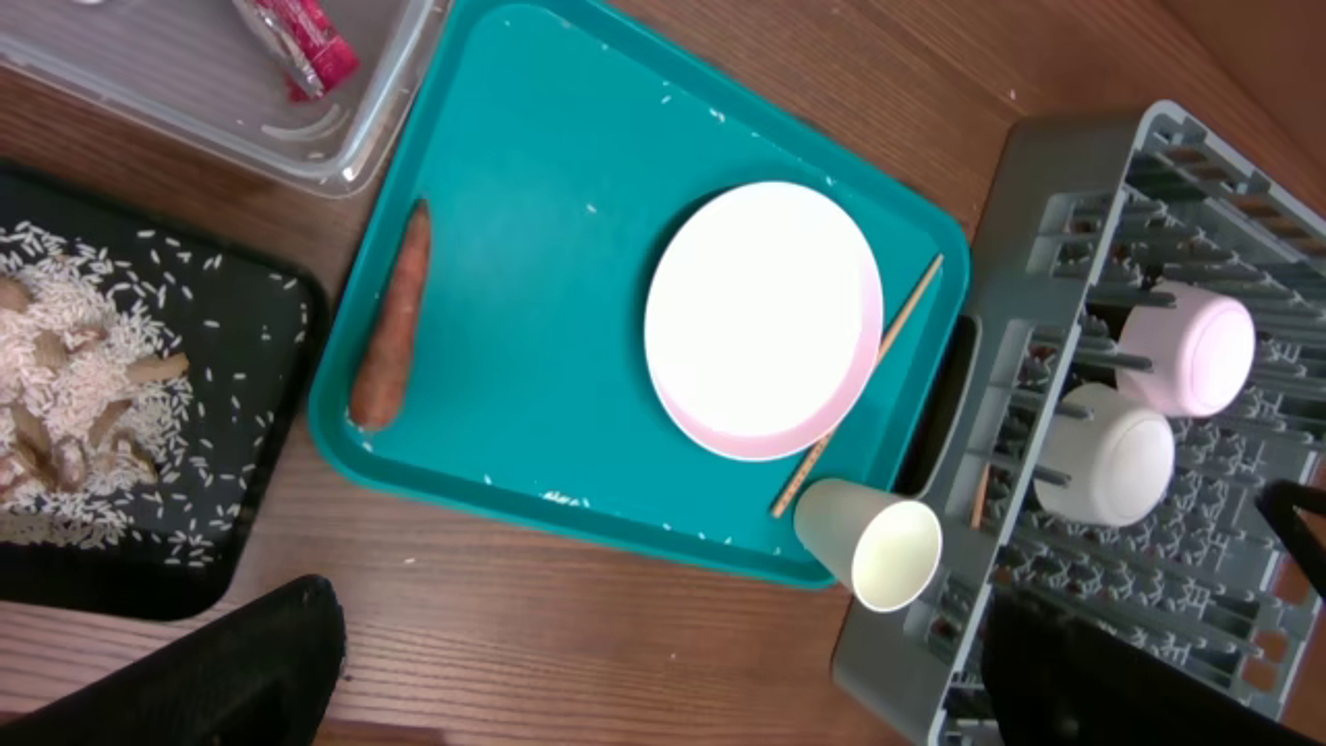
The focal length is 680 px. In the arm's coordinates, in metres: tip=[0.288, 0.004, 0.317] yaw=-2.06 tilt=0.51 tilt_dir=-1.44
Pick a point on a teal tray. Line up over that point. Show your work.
Teal tray: at (583, 131)
Going straight down, the gripper lands at: (429, 343)
Offset right in the picture ~ 0.092 m
Offset up in the picture ~ 0.124 m
Picture right, in the arm's axes = (cos(yaw), sin(yaw)) = (cos(-2.06), sin(-2.06)) = (-0.470, -0.883)
Picture up, in the arm's axes = (-sin(yaw), cos(yaw)) = (0.883, -0.470)
Move = offset right * picture right + offset up * picture up = 0.092 * (-0.470, -0.883) + 0.124 * (0.883, -0.470) = (0.066, -0.140) m
Goal = tip + move = (0.288, 0.004) + (0.066, -0.140) = (0.354, -0.136) m
Distance to move = sqrt(0.066**2 + (-0.140)**2) = 0.155 m
Lined up already (within 0.02 m)? 0.155 >= 0.02, so no
